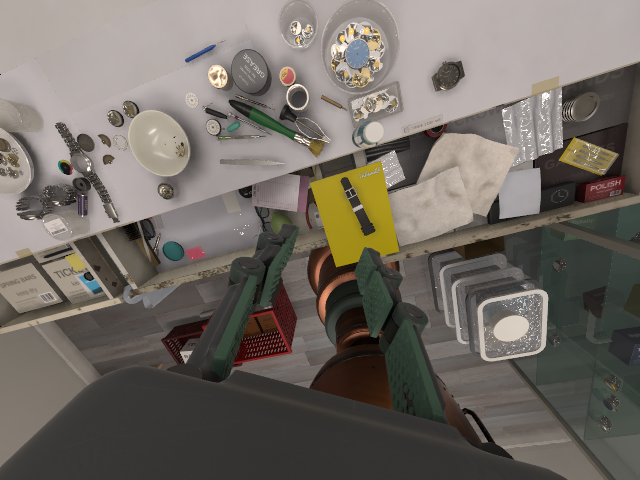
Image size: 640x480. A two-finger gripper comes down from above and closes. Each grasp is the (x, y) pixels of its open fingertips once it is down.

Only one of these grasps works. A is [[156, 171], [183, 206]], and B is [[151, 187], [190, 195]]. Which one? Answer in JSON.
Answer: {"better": "B", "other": "blocked"}

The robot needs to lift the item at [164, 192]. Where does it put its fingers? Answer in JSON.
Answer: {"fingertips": [[155, 182], [186, 197]]}

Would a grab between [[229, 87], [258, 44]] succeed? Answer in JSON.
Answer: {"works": false, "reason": "slips"}

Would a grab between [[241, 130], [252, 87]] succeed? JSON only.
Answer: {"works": false, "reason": "finger_hits_object"}

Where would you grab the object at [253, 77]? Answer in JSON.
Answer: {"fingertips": [[241, 98], [268, 54]]}

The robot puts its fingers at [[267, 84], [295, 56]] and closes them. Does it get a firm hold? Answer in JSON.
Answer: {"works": false, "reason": "slips"}

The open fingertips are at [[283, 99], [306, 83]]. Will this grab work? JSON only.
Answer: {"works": true}

